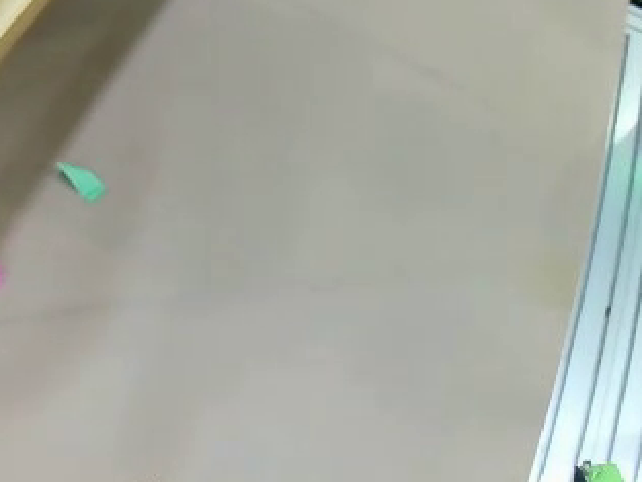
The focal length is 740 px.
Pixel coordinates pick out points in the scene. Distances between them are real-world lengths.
| Euclidean distance the spot at [91, 308] to the spot at [257, 480] | 6.5 in |
| est. distance the spot at [15, 224] to the spot at [128, 29] | 8.3 in |
| sensor-to-spot at [228, 456] distance | 17.9 in |
| estimated 3D distance, the spot at [228, 456] to the spot at [183, 99] | 11.4 in |
